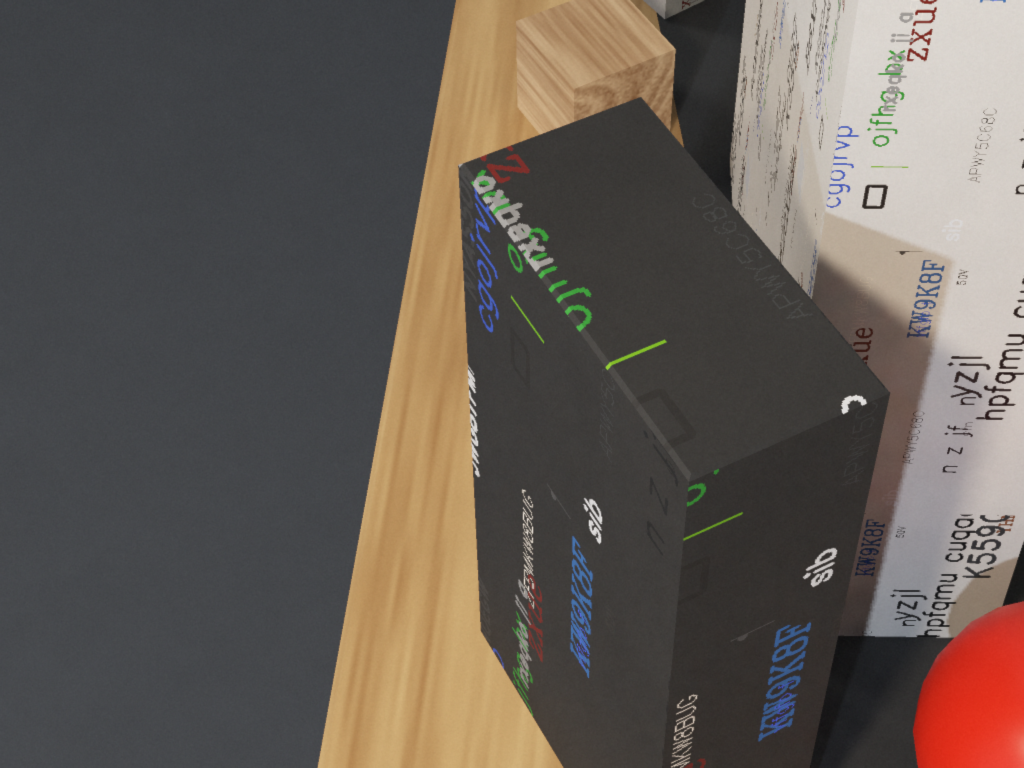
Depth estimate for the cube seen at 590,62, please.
55.3cm
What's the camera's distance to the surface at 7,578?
155.9cm
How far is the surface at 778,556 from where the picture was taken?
33.8cm
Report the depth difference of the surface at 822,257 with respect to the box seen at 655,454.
5.3cm
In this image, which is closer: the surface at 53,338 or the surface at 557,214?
the surface at 557,214
